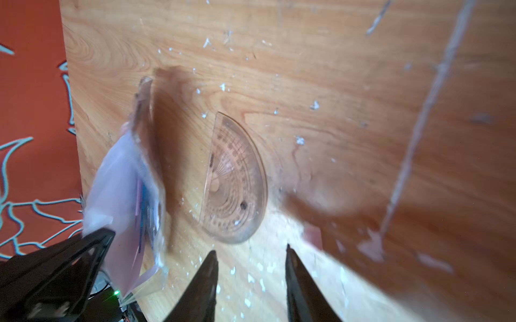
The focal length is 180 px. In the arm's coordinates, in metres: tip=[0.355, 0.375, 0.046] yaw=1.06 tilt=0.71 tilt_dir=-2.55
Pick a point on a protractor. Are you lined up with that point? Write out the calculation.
Protractor: pixel (235, 187)
Where the gripper would land if lowered vertically: (279, 235)
Gap right in the picture ≈ -0.037 m
Gap up in the picture ≈ 0.023 m
Picture right, in the arm's axes = (cos(yaw), sin(yaw)) = (cos(1.06), sin(1.06)) = (0.489, 0.872)
Picture up, in the arm's axes = (-sin(yaw), cos(yaw)) = (-0.872, 0.489)
Move = gap right × picture right + gap up × picture up = -0.037 × (0.489, 0.872) + 0.023 × (-0.872, 0.489) = (-0.038, -0.021) m
Target = tip + move = (0.355, 0.375) + (-0.038, -0.021) = (0.317, 0.354) m
Length of the move = √((-0.038)² + (-0.021)²) = 0.043 m
Lined up (within 0.02 m)? 0.043 ≥ 0.02, so no
